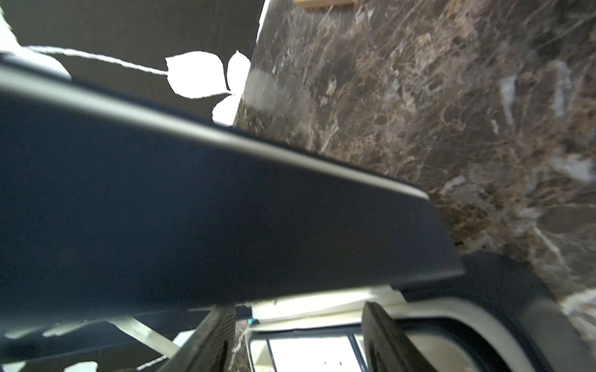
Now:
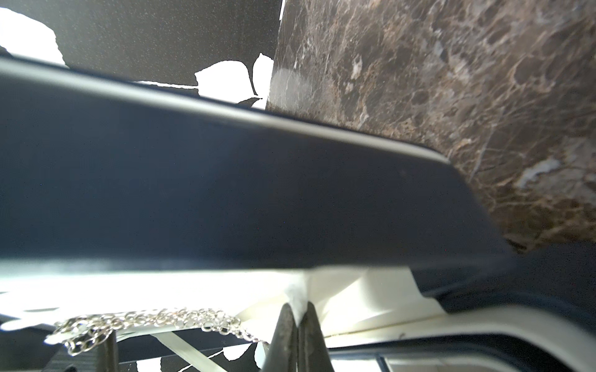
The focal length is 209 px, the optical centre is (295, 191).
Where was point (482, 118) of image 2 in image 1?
[422, 142]
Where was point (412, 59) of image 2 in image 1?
[376, 88]
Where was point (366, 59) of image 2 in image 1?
[340, 80]
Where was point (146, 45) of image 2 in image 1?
[112, 19]
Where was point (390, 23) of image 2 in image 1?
[361, 55]
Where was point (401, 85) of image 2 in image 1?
[366, 107]
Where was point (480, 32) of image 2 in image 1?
[424, 80]
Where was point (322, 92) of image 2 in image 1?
[299, 101]
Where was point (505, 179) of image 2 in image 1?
[434, 188]
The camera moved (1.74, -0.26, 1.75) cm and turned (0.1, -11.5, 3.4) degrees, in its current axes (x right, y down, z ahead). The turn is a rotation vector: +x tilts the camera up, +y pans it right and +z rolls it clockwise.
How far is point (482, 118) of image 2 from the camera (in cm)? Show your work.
Same point in image 1: (422, 142)
Lens distortion: small
With the camera's turn undone = (422, 142) rotated by (-0.1, 11.5, -3.4) degrees = (484, 124)
Shift in y = 124 − 118 = 6 px, too small to triangulate
Estimated depth ≈ 10.3 cm
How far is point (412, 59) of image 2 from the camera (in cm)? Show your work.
Same point in image 1: (376, 88)
Lens distortion: small, but non-square pixels can throw off triangulation
Estimated depth ≈ 13.0 cm
